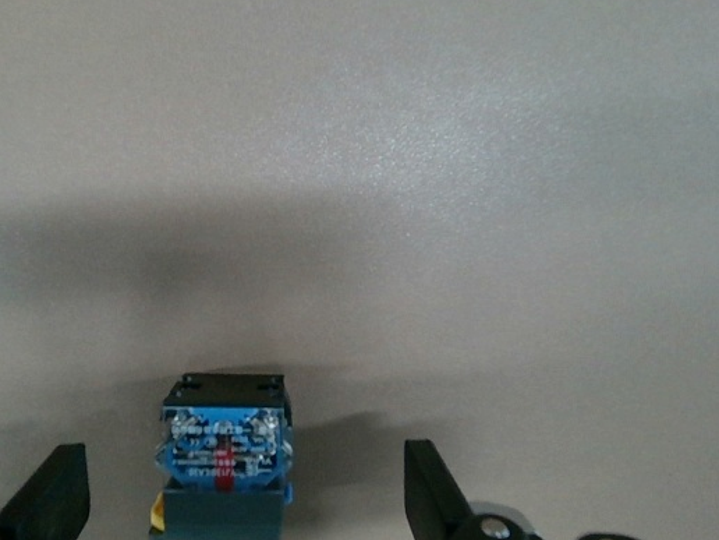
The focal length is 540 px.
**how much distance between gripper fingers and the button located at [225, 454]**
Around 1.9 cm

